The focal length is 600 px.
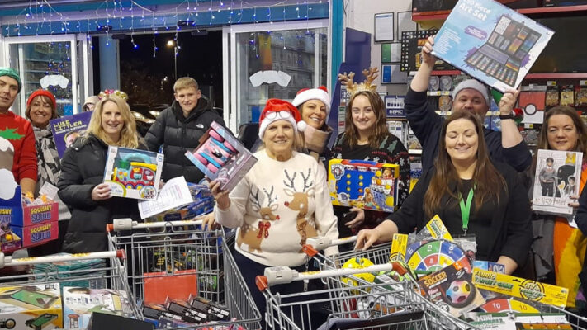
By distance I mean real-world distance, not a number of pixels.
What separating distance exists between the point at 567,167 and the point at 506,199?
0.62 metres

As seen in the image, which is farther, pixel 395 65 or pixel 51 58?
pixel 51 58

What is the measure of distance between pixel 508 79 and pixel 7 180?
102 inches

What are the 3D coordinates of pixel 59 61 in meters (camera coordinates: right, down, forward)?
(-3.11, -1.38, 8.00)

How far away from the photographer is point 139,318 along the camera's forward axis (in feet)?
6.66

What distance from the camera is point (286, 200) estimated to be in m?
2.84

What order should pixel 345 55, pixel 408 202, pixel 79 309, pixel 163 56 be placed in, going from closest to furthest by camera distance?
pixel 79 309, pixel 408 202, pixel 345 55, pixel 163 56

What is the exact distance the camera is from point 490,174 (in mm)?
2557

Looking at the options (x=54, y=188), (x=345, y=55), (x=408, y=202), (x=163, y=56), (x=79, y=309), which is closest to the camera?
(x=79, y=309)

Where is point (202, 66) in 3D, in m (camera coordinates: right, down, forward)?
(-1.10, -1.20, 7.27)

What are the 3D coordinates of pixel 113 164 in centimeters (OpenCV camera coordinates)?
(-98, 0, 327)

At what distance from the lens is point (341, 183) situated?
3.35 meters

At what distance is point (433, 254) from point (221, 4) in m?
5.10

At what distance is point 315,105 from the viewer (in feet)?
12.6

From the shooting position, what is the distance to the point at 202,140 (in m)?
2.64

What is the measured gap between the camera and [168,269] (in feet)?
9.73

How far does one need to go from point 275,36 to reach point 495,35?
4.04 metres

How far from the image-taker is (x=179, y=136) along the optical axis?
4.58 m

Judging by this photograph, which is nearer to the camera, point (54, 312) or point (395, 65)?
point (54, 312)

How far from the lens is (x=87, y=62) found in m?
7.73

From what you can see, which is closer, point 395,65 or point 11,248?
point 11,248

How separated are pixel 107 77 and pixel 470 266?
6.71 meters

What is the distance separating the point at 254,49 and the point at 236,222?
14.1ft
